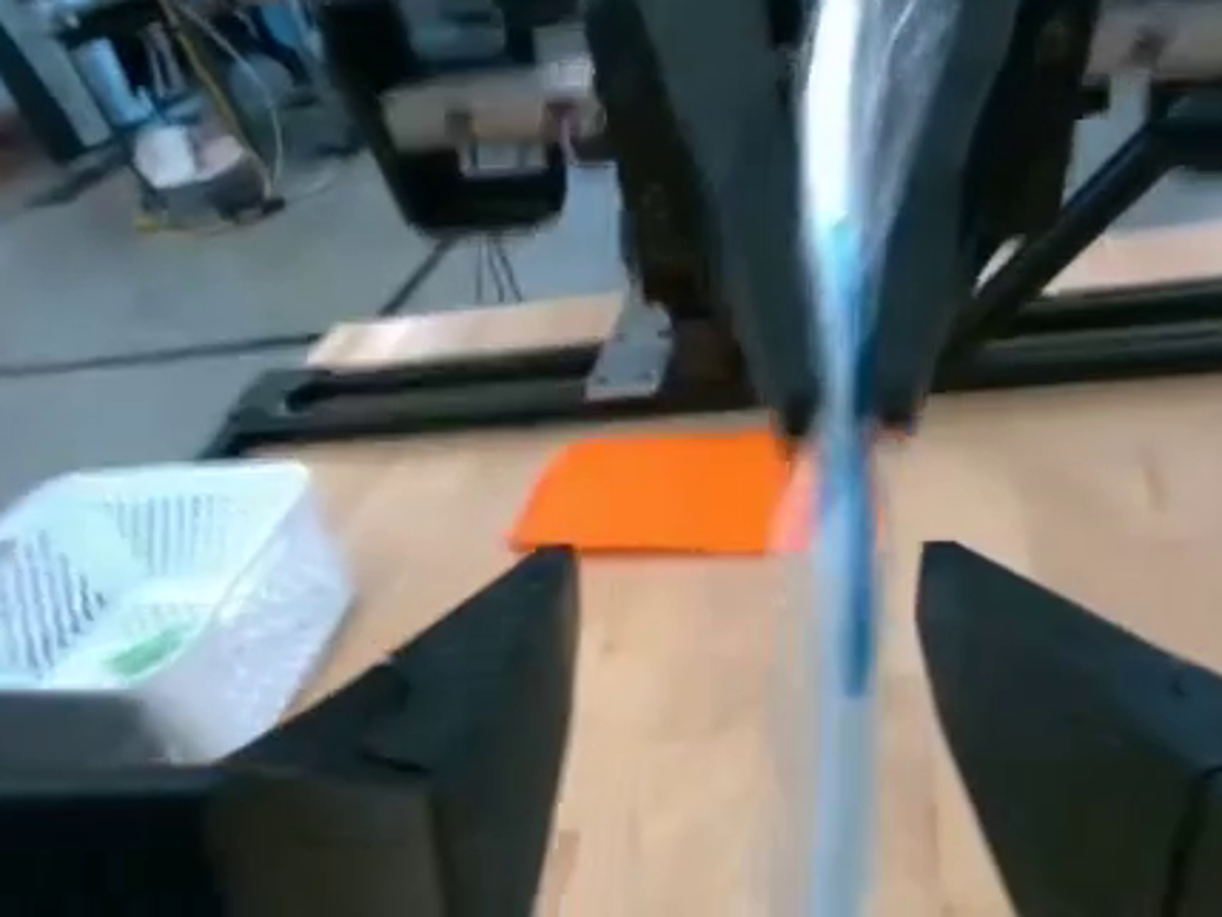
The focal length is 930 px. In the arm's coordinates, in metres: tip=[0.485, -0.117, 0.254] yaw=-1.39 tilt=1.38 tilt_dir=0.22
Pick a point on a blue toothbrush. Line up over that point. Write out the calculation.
Blue toothbrush: at (858, 320)
Going straight down, the gripper lands: below the image
Gap right in the image: about 0.018 m
Gap up in the image: about 0.012 m
Image right, in the arm's axes = (cos(yaw), sin(yaw)) = (cos(-1.39), sin(-1.39)) = (0.180, -0.984)
Image up, in the arm's axes = (-sin(yaw), cos(yaw)) = (0.984, 0.180)
Move = gap right * image right + gap up * image up = 0.018 * (0.180, -0.984) + 0.012 * (0.984, 0.180) = (0.015, -0.016) m
Goal = tip + move = (0.485, -0.117) + (0.015, -0.016) = (0.500, -0.133) m
Distance to move = sqrt(0.015^2 + (-0.016)^2) = 0.022 m
Lined up before moving (within 0.02 m)? 0.022 >= 0.02, so no
